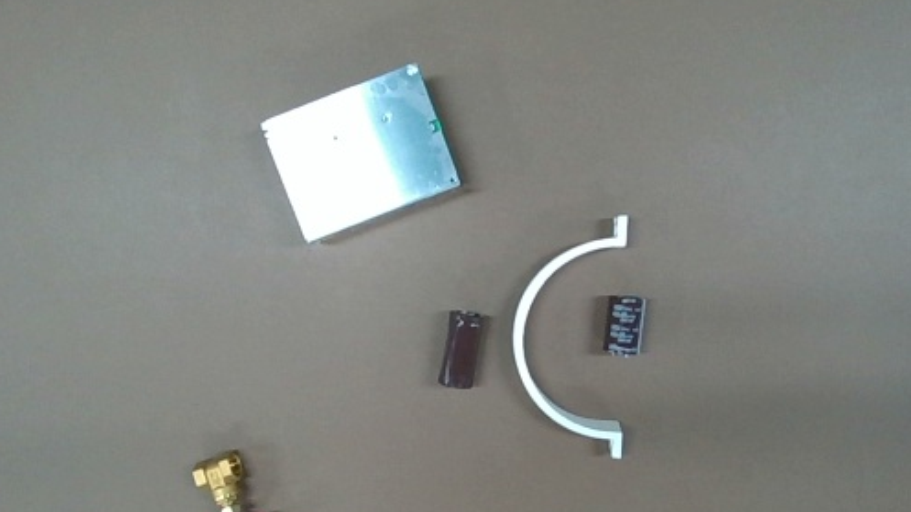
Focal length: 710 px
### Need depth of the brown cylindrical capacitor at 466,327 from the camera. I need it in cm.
The camera is 58.4 cm from the brown cylindrical capacitor at 466,327.

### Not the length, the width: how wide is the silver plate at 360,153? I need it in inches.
Close to 5.1 in.

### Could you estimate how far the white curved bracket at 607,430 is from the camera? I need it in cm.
About 59.1 cm from the camera.

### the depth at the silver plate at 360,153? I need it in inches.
Looks like 21.7 in.

